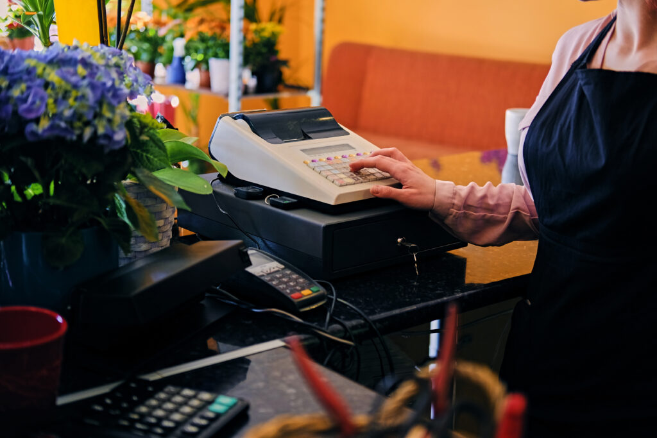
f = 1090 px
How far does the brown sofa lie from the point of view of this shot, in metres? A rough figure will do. 4.9
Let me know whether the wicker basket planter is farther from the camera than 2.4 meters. No.
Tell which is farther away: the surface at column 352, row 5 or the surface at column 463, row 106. surface at column 352, row 5
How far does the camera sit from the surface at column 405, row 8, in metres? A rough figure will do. 5.3
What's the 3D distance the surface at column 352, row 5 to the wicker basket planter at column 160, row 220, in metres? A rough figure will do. 4.0
